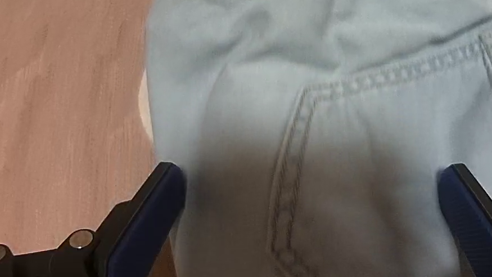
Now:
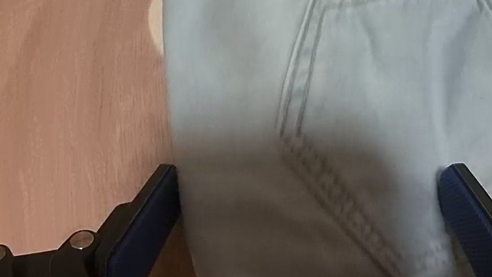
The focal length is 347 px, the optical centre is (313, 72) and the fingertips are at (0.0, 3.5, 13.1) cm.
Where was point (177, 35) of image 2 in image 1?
[165, 141]
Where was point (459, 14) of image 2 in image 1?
[467, 92]
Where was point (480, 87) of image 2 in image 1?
[489, 171]
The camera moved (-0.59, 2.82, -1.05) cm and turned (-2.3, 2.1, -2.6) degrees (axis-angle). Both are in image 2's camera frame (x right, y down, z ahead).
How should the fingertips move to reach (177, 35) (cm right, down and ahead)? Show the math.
Match in image 1: (165, 141)
Lens distortion: large, but it has little effect on this depth
With the camera's turn undone = (165, 141) rotated by (2.3, -2.1, 2.6) degrees = (148, 121)
Parallax in y = 121 − 35 = 86 px
Pixels from centre = 121 − 72 = 49 px
Depth = (focal length × move down − pixels from centre × move ahead) ÷ parallax = (347 × 2.82 − 49 × (-1.05)) ÷ 86 = (978.54 − (-51.45)) ÷ 86 = 1029.99 ÷ 86 = 12.0 cm
Right of the camera ≈ -5.0 cm
Down from the camera ≈ -1.4 cm
From the fingertips = (right, down, depth) − fingertips = (-5.0, -1.4, 12.0) − (0.0, 3.5, 13.1) = (-5.0, -4.9, -1.1) cm
Between the fingers? no
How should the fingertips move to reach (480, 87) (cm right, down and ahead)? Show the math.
Match in image 1: (489, 171)
Lens distortion: too large to triangulate
Depth by eye ≈ 11.9 cm
Right of the camera ≈ 6.2 cm
Down from the camera ≈ 0.6 cm
From the fingertips = (right, down, depth) − fingertips = (6.2, 0.6, 11.9) − (0.0, 3.5, 13.1) = (6.2, -2.9, -1.2) cm
Between the fingers? no
